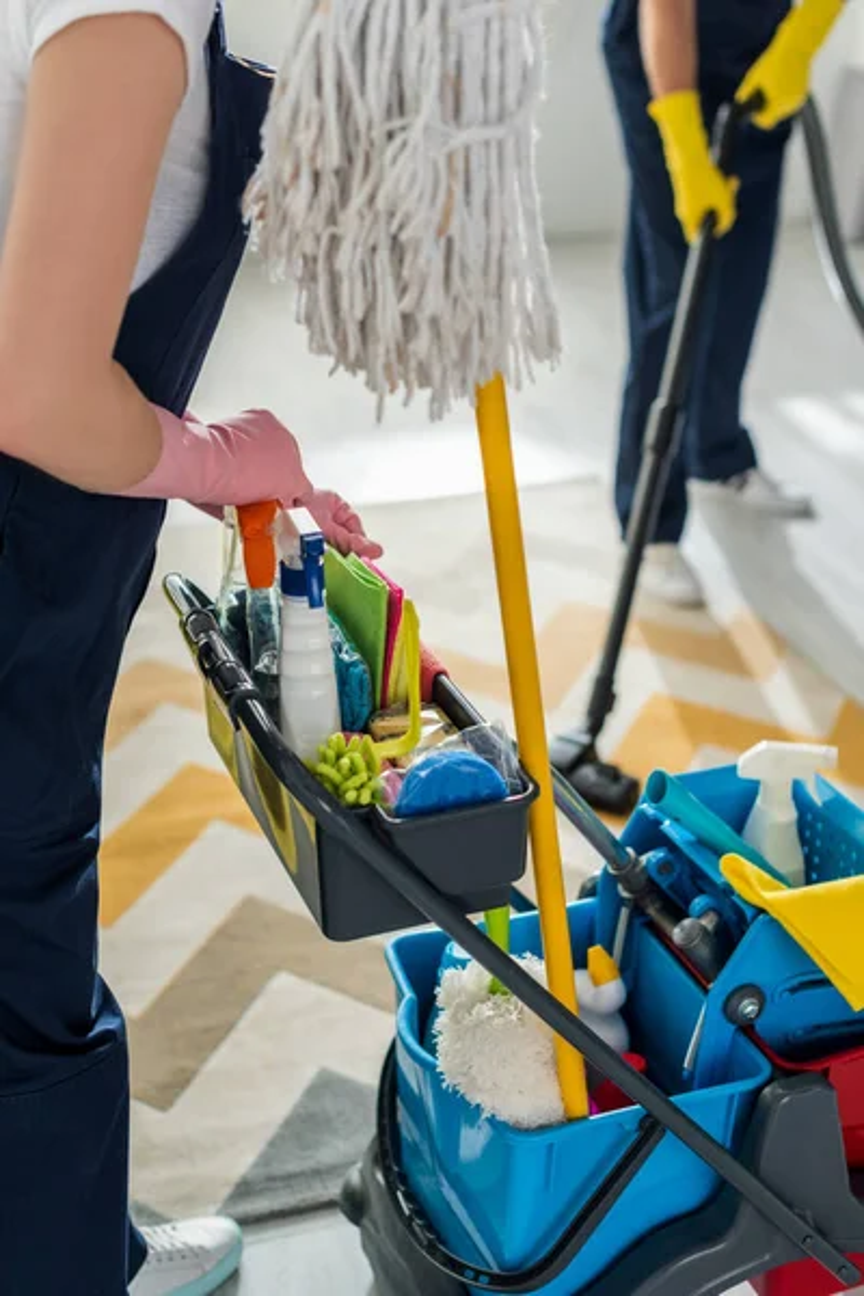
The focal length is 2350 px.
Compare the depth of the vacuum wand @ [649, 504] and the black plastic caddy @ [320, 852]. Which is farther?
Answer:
vacuum wand
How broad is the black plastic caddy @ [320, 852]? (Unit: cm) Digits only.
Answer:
22
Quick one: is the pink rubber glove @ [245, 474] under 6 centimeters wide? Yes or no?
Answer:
No.
